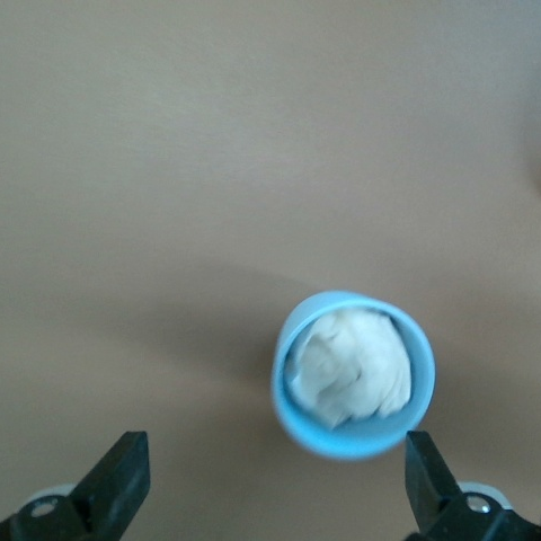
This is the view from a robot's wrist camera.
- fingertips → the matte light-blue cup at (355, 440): 8 centimetres
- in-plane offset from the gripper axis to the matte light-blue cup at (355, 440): right by 4 centimetres / down by 3 centimetres
